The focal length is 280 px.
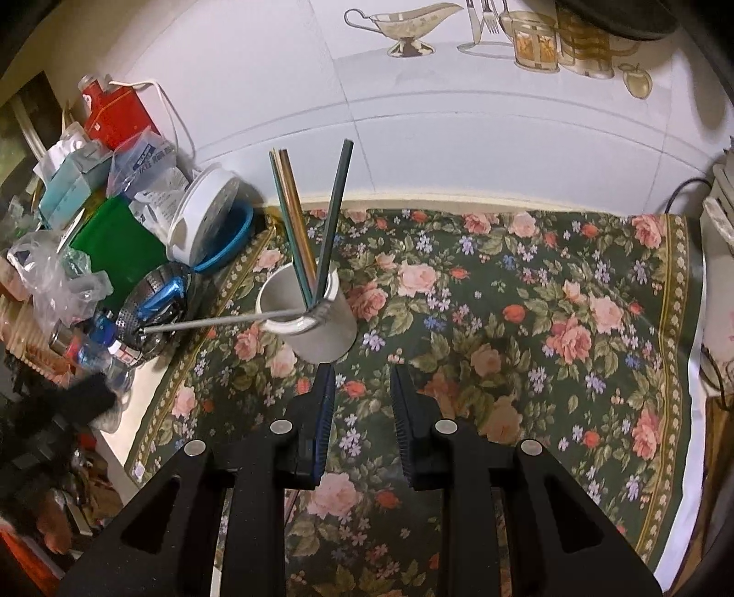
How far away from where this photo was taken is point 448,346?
302 mm

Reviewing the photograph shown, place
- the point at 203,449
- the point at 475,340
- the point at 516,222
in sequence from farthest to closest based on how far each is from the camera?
the point at 516,222
the point at 475,340
the point at 203,449

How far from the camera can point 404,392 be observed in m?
0.097

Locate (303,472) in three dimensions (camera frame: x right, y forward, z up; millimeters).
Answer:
(-14, 62, -43)

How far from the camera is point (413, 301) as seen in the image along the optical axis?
1.144ft

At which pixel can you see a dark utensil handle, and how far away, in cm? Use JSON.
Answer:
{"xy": [335, 216], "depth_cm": 25.4}

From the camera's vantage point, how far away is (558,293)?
0.293 m

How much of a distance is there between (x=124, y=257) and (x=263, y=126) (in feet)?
1.153

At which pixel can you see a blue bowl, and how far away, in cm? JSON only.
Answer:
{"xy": [234, 243], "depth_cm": 44.7}

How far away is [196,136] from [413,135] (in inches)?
16.08

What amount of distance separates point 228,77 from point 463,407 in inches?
21.54

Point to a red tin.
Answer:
(117,115)

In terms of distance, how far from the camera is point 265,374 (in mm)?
344

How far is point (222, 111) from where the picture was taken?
1.170 feet

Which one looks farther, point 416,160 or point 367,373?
point 416,160

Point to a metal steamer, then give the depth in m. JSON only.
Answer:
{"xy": [156, 303], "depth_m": 0.414}

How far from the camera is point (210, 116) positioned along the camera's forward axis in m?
0.369

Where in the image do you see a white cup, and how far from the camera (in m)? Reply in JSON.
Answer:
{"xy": [317, 330], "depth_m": 0.272}

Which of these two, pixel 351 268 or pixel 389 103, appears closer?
pixel 389 103

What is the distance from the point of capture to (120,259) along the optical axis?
1.272ft

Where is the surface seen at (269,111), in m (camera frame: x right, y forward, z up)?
(-0.137, 0.346, 0.294)

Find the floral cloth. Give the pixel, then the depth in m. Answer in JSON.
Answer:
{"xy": [505, 321], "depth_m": 0.295}

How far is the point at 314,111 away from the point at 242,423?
431 millimetres
